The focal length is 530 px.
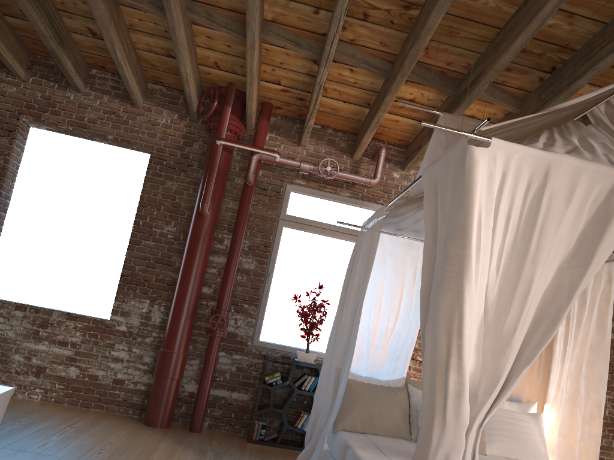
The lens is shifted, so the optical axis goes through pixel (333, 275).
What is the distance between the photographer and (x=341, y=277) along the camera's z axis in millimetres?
5757

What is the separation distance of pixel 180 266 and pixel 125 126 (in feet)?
5.27

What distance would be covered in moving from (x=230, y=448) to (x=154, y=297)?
1709 mm

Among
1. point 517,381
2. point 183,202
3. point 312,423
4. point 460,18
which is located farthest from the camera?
point 183,202

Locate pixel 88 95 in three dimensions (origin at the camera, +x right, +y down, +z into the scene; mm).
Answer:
(-2520, -1850, 5426)

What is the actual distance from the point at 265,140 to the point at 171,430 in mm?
3004

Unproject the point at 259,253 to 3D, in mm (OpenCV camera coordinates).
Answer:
(-772, -232, 5551)

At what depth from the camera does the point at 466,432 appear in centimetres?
217

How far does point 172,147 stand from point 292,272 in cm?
182

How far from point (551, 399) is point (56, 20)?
5337 mm

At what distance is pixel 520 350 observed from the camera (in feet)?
7.44

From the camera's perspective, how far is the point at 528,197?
7.37ft

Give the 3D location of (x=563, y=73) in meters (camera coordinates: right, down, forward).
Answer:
(1.70, -1.50, 3.92)

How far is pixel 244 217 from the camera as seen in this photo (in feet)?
17.5

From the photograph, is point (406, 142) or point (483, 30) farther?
point (406, 142)

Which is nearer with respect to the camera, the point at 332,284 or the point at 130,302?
the point at 130,302

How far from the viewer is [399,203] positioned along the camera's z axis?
3.85 m

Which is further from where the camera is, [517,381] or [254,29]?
[254,29]

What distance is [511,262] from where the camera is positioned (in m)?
2.24

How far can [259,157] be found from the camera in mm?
5246

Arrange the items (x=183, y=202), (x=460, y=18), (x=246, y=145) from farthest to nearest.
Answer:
(x=183, y=202) > (x=246, y=145) > (x=460, y=18)

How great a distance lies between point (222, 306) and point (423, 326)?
3.14 metres

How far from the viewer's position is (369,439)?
3.72 meters
